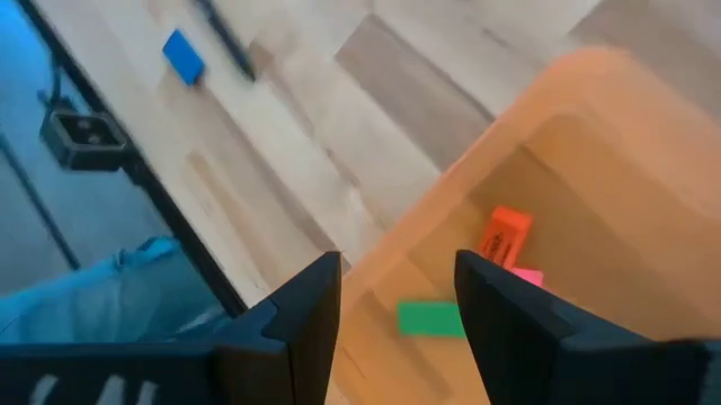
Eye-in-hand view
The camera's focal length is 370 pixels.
Tell me which of the spot at (179, 86) and the spot at (519, 233) is more distant from the lens.
Answer:
the spot at (179, 86)
Depth-wise, which is further back, the spot at (310, 201) or the spot at (674, 195)?
Answer:
the spot at (310, 201)
Tell me the distance from the camera to the spot at (411, 66).
Answer:
22.7 cm
closer to camera: the spot at (125, 137) or the spot at (693, 82)?
Answer:
the spot at (693, 82)
